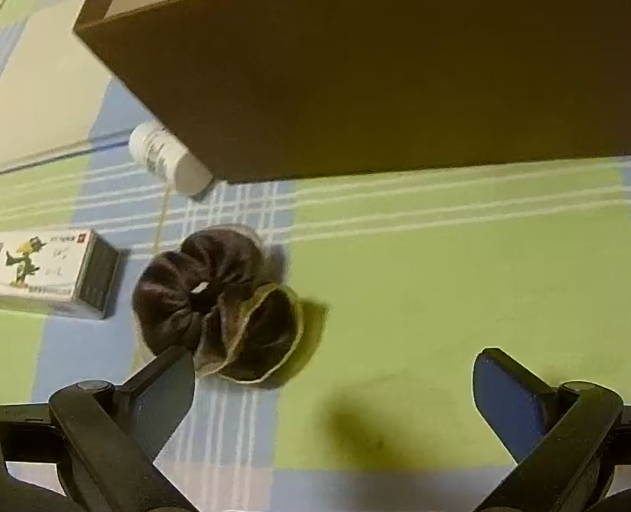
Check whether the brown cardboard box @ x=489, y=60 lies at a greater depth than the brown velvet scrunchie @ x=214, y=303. No.
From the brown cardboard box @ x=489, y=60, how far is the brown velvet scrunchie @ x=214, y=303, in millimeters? 136mm.
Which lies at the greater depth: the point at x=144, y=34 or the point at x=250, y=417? The point at x=250, y=417.
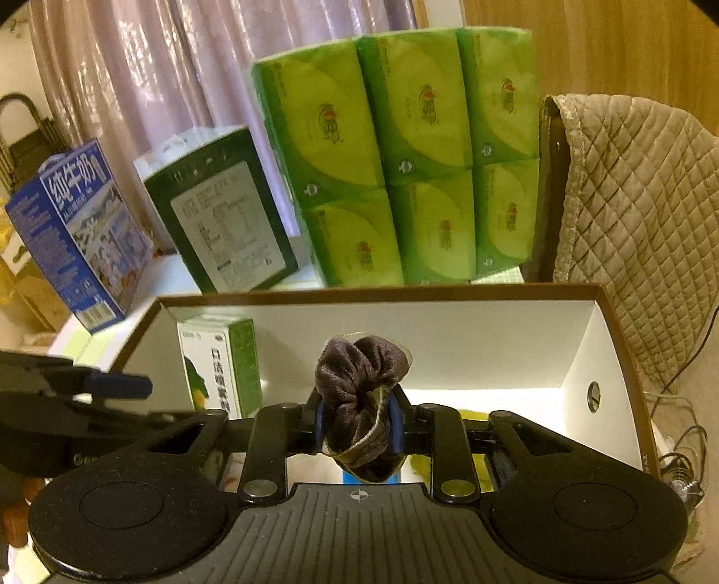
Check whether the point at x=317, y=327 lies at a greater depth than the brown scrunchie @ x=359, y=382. Yes.
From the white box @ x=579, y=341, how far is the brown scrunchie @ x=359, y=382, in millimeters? 171mm.
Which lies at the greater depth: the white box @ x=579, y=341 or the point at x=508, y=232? The point at x=508, y=232.
